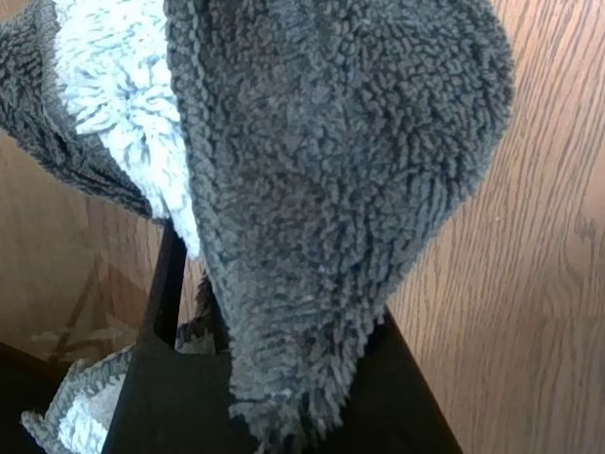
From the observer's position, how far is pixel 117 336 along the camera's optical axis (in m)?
0.538

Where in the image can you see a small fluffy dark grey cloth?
(312, 80)

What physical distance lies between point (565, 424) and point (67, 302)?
0.473 meters

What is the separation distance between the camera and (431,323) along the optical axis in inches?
22.50

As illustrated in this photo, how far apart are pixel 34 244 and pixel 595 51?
44.2 cm

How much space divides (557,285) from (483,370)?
10.1 cm

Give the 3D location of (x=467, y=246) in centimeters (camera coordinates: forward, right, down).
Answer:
(53.7, 12.8, 1.4)

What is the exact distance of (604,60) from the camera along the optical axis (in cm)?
47.3

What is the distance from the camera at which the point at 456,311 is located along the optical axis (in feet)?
1.862

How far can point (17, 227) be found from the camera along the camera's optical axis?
0.474 meters

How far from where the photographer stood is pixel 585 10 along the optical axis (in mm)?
453

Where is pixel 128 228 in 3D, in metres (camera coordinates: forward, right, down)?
(0.487, -0.141, 0.001)

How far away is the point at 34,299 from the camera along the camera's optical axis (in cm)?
50.9

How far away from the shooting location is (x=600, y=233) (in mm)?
547
